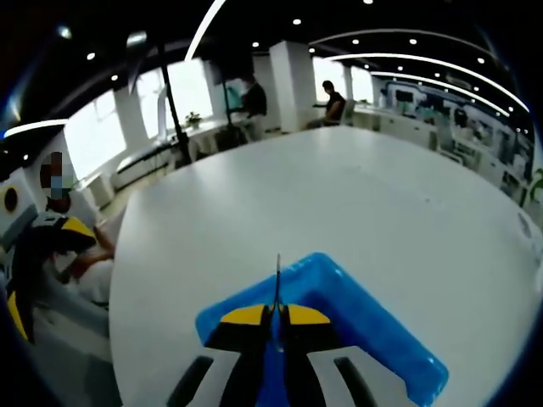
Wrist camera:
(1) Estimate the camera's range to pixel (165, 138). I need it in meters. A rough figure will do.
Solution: It's about 0.57 meters away.
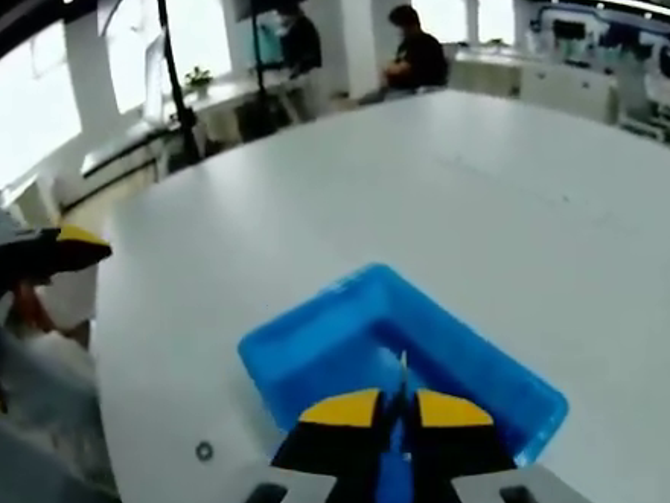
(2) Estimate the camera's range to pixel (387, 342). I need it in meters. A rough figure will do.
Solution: It's about 0.24 meters away.
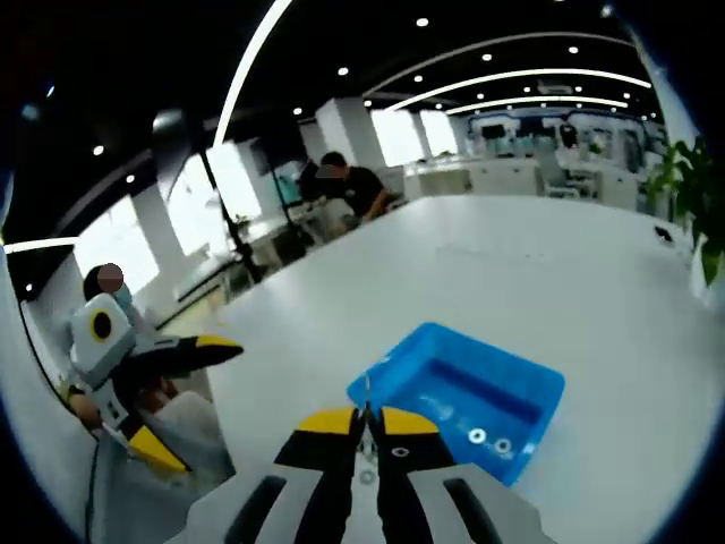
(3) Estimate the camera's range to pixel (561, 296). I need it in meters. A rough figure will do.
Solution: It's about 0.28 meters away.
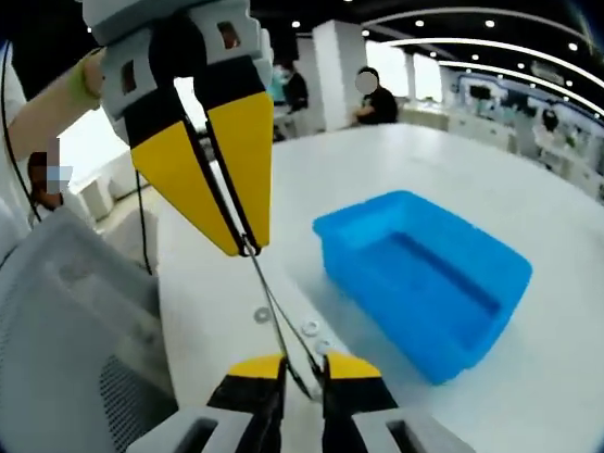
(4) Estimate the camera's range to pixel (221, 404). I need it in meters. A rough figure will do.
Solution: It's about 0.05 meters away.
